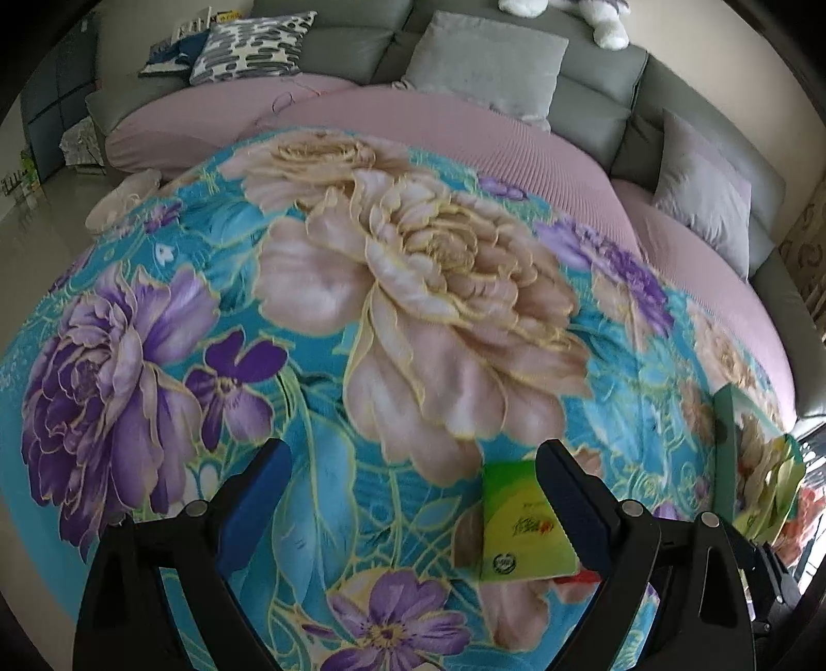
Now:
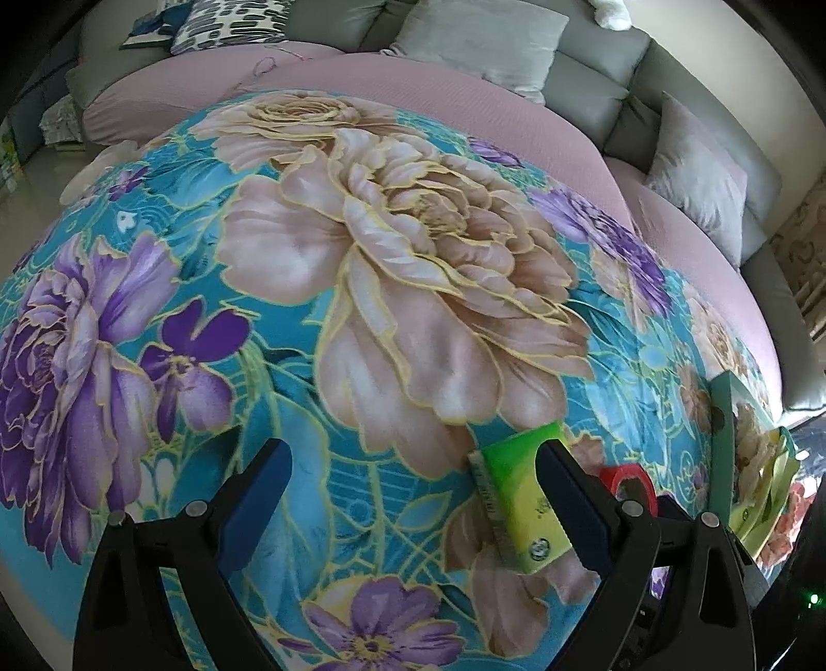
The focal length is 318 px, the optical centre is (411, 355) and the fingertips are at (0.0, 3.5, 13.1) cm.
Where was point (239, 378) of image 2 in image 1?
[277, 398]
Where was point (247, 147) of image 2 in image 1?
[274, 188]
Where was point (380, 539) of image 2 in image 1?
[397, 536]
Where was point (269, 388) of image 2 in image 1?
[304, 407]
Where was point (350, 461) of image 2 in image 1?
[374, 469]
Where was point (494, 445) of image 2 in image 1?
[498, 458]
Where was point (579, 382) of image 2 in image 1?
[578, 401]
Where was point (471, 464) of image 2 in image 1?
[478, 474]
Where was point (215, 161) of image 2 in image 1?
[245, 203]
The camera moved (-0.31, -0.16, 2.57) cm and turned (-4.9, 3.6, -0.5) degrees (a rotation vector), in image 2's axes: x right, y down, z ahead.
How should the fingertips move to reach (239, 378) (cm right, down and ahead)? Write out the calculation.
Match in image 1: (277, 398)
Lens distortion: too large to triangulate
Depth ≈ 13.1 cm
Right of the camera ≈ -7.9 cm
Down from the camera ≈ 1.1 cm
From the fingertips = (right, down, depth) − fingertips = (-7.9, 1.1, 13.1) − (0.0, 3.5, 13.1) = (-7.9, -2.4, 0.0) cm
If I closed now, would that point be between the fingertips? no
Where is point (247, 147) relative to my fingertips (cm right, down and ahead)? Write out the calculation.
Match in image 1: (274, 188)
Lens distortion: too large to triangulate
Depth ≈ 19.5 cm
Right of the camera ≈ -13.6 cm
Down from the camera ≈ -17.2 cm
From the fingertips = (right, down, depth) − fingertips = (-13.6, -17.2, 19.5) − (0.0, 3.5, 13.1) = (-13.6, -20.7, 6.4) cm
If I closed now, would that point be between the fingertips? no
